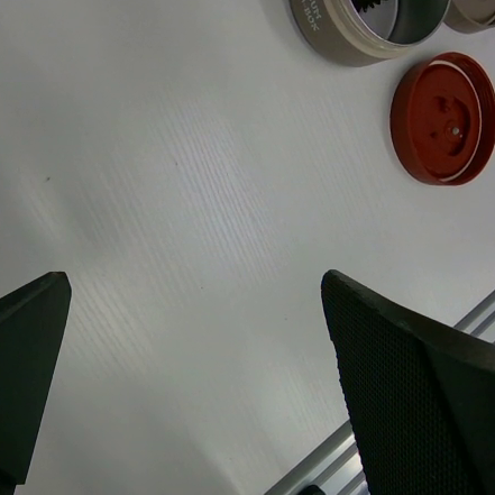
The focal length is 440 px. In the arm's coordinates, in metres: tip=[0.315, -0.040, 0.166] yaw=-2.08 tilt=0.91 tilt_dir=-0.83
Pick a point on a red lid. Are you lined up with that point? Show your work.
Red lid: pixel (443, 118)
Going straight down, the gripper lands at: (108, 250)
Error right in the image ≈ 0.309 m
Error up in the image ≈ 0.112 m
Image right, in the arm's axes = (cos(yaw), sin(yaw)) = (cos(-2.08), sin(-2.08)) = (-0.487, -0.873)
Image up, in the arm's axes = (-sin(yaw), cos(yaw)) = (0.873, -0.487)
Move = error right × image right + error up × image up = 0.309 × (-0.487, -0.873) + 0.112 × (0.873, -0.487) = (-0.053, -0.324) m
New position = tip + move = (0.315, -0.040) + (-0.053, -0.324) = (0.262, -0.364) m
Distance to move = √((-0.053)² + (-0.324)²) = 0.328 m
Lined up (within 0.02 m)? 0.328 ≥ 0.02, so no
